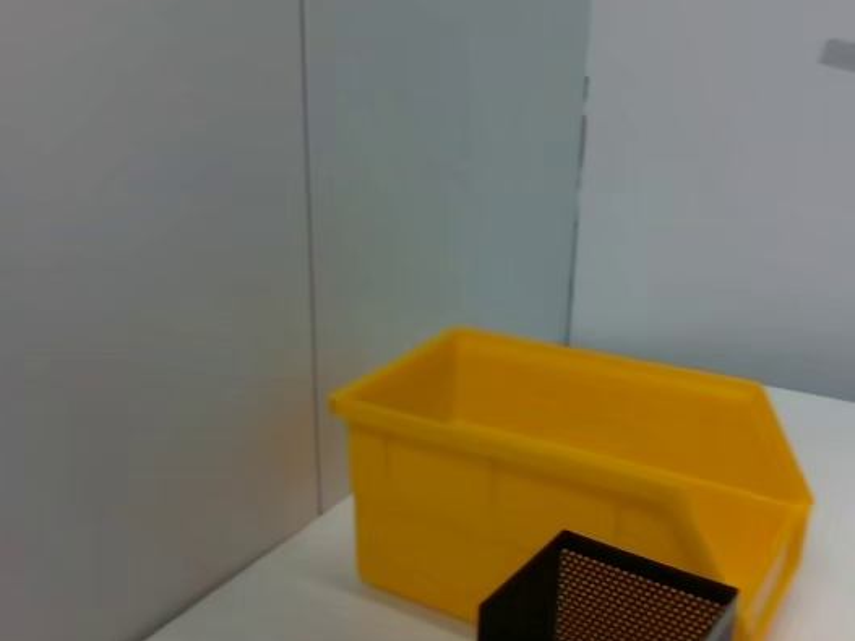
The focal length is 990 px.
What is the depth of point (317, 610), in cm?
54.9
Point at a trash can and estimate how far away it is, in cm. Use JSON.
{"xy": [580, 474], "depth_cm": 45.1}
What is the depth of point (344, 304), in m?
0.621
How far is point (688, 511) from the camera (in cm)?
42.4
